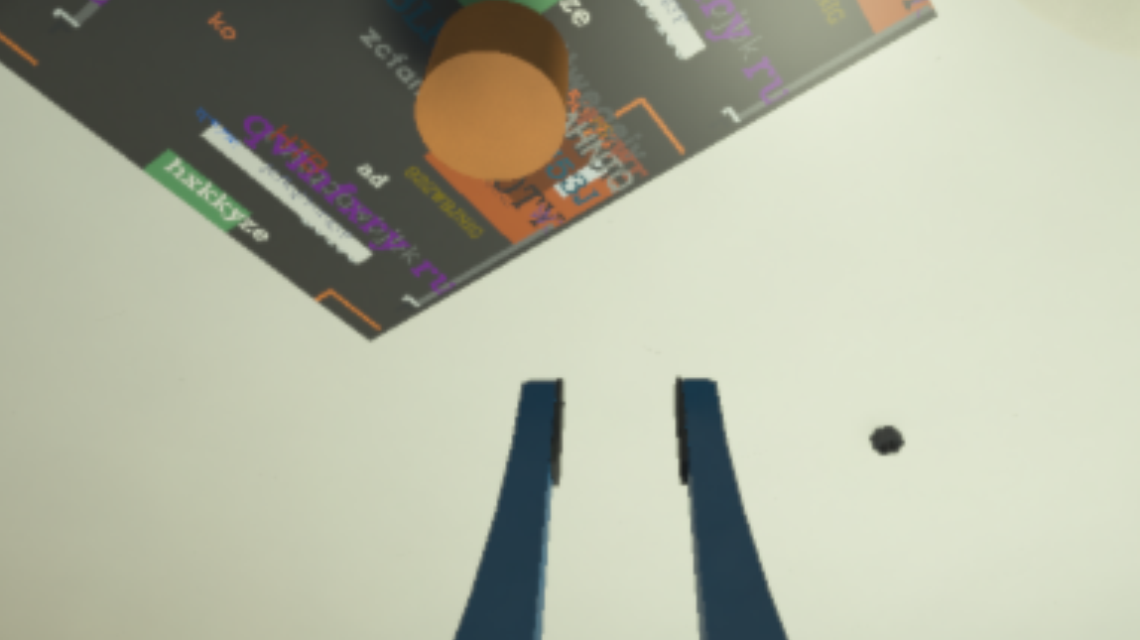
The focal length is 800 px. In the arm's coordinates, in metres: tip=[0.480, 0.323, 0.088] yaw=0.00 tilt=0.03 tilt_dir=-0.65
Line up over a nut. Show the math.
Nut: pixel (885, 439)
Going straight down, the gripper lands at: (610, 100)
Error right in the picture ≈ 0.124 m
Error up in the picture ≈ -0.184 m
Picture right, in the arm's axes = (cos(yaw), sin(yaw)) = (cos(0.00), sin(0.00)) = (1.000, 0.000)
Picture up, in the arm's axes = (-sin(yaw), cos(yaw)) = (0.000, 1.000)
Move = error right × picture right + error up × picture up = 0.124 × (1.000, 0.000) + (-0.184) × (0.000, 1.000) = (0.124, -0.184) m
Goal = tip + move = (0.480, 0.323) + (0.124, -0.184) = (0.604, 0.139) m
Length of the move = √(0.124² + (-0.184)²) = 0.222 m
Lined up before the move (within 0.02 m)? 0.222 ≥ 0.02, so no
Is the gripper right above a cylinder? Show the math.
Cylinder: pixel (495, 90)
Going straight down, the gripper lands at: (610, 100)
Error right in the picture ≈ -0.029 m
Error up in the picture ≈ 0.021 m
Picture right, in the arm's axes = (cos(yaw), sin(yaw)) = (cos(0.00), sin(0.00)) = (1.000, 0.000)
Picture up, in the arm's axes = (-sin(yaw), cos(yaw)) = (0.000, 1.000)
Move = error right × picture right + error up × picture up = -0.029 × (1.000, 0.000) + 0.021 × (0.000, 1.000) = (-0.029, 0.021) m
Goal = tip + move = (0.480, 0.323) + (-0.029, 0.021) = (0.451, 0.344) m
Length of the move = √((-0.029)² + 0.021²) = 0.036 m
Lined up (within 0.02 m)? 0.036 ≥ 0.02, so no
